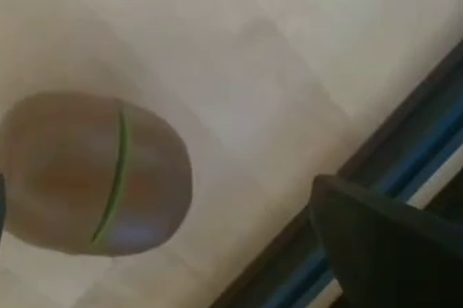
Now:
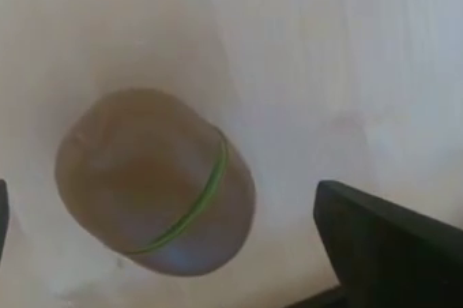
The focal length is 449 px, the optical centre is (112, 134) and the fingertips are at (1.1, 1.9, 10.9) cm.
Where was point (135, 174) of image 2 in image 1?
[53, 178]
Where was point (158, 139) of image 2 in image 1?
[58, 136]
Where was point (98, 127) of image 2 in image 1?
[1, 150]
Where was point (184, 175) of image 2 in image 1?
[98, 158]
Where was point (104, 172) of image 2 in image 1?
[25, 189]
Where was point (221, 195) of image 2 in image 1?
[138, 160]
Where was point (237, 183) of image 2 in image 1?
[155, 138]
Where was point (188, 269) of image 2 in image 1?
[153, 238]
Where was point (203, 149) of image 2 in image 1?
[105, 125]
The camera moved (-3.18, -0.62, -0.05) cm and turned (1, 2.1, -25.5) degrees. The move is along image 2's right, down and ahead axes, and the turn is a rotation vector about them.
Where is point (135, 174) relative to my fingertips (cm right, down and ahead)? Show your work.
Same point in image 1: (53, 178)
Lens distortion: small
Without the rotation = (53, 178) rotated by (-1, -2.1, 25.5) degrees = (22, 152)
Disparity in x = 22 - 135 = -113 px
Pixels from centre = 22 - 112 = -90 px
Depth = (focal length · move right - pixels from centre · move ahead) / disparity = (449 · (-3.18) - (-90) · (-0.05)) / (-113) = (-1427.82 - 4.5) / (-113) = -1432.32 / (-113) = 12.7 cm
Right of the camera = (x - centre x) · depth / focal length = (135 - 112) · 12.7 / 449 = 0.7 cm
Down from the camera = (y - centre y) · depth / focal length = (174 - 134) · 12.7 / 449 = 1.1 cm
From the fingertips = (right, down, depth) - fingertips = (0.7, 1.1, 12.7) - (1.1, 1.9, 10.9) = (-0.4, -0.8, 1.8) cm
Between the fingers? no
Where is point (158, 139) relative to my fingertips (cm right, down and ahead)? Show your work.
Same point in image 1: (58, 136)
Lens distortion: small
Without the rotation = (58, 136) rotated by (-1, -2.1, 25.5) degrees = (44, 116)
Disparity in x = 44 - 158 = -114 px
Pixels from centre = 44 - 112 = -68 px
Depth = (focal length · move right - pixels from centre · move ahead) / disparity = (449 · (-3.18) - (-68) · (-0.05)) / (-114) = (-1427.82 - 3.4) / (-114) = -1431.22 / (-114) = 12.6 cm
Right of the camera = (x - centre x) · depth / focal length = (158 - 112) · 12.6 / 449 = 1.3 cm
Down from the camera = (y - centre y) · depth / focal length = (139 - 134) · 12.6 / 449 = 0.1 cm
From the fingertips = (right, down, depth) - fingertips = (1.3, 0.1, 12.6) - (1.1, 1.9, 10.9) = (0.2, -1.8, 1.7) cm
Between the fingers? no
